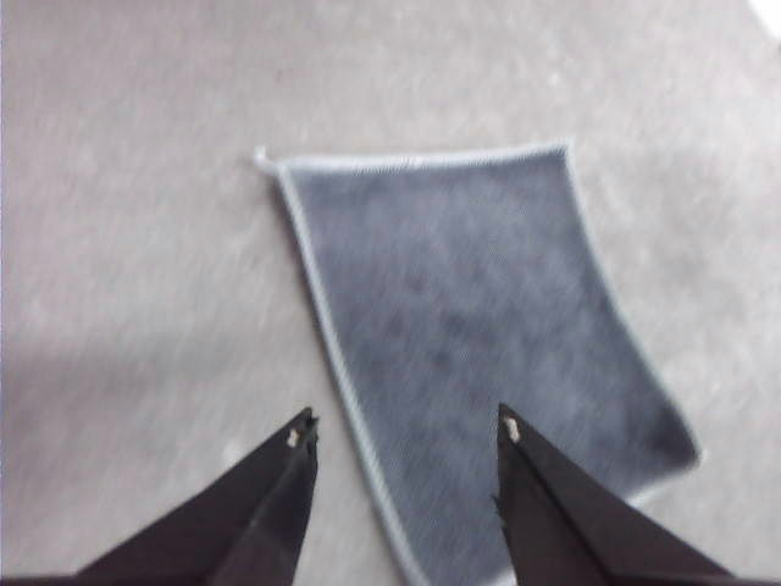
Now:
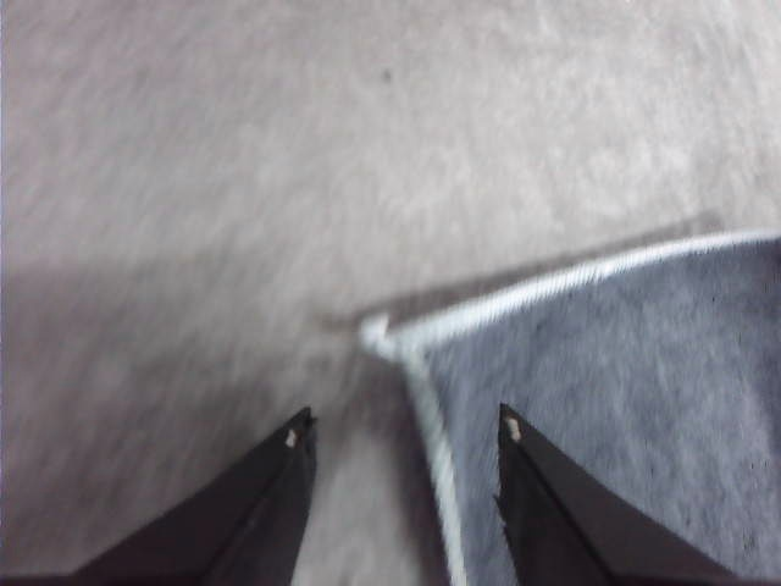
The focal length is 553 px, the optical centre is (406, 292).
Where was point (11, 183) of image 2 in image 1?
[119, 108]
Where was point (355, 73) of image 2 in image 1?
[262, 76]
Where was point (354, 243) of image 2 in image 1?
[261, 140]
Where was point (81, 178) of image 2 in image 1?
[143, 108]
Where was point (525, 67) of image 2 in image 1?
[367, 74]
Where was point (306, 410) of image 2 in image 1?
on the gripper
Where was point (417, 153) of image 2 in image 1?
[297, 108]
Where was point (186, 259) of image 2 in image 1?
[183, 137]
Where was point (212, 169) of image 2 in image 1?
[194, 108]
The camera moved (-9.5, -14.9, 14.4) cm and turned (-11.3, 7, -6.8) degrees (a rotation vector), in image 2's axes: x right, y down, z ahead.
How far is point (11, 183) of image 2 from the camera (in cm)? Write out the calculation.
In image 1: (119, 108)
Lens distortion: small
Without the rotation = (119, 108) rotated by (11.3, -7, 6.8) degrees = (27, -89)
Disparity in y = -89 - 183 = -272 px
Pixels from centre = -89 - 292 = -381 px
Depth = (focal length * move down - pixels from centre * move ahead) / disparity = (553 * (-14.9) - (-381) * 14.4) / (-272) = (-8239.7 - (-5486.4)) / (-272) = -2753.3 / (-272) = 10.1 cm
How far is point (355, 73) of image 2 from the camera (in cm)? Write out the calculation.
In image 1: (262, 76)
Lens distortion: small
Without the rotation = (262, 76) rotated by (11.3, -7, 6.8) degrees = (205, -98)
Disparity in y = -98 - 73 = -171 px
Pixels from centre = -98 - 292 = -390 px
Depth = (focal length * move down - pixels from centre * move ahead) / disparity = (553 * (-14.9) - (-390) * 14.4) / (-171) = (-8239.7 - (-5616)) / (-171) = -2623.7 / (-171) = 15.3 cm
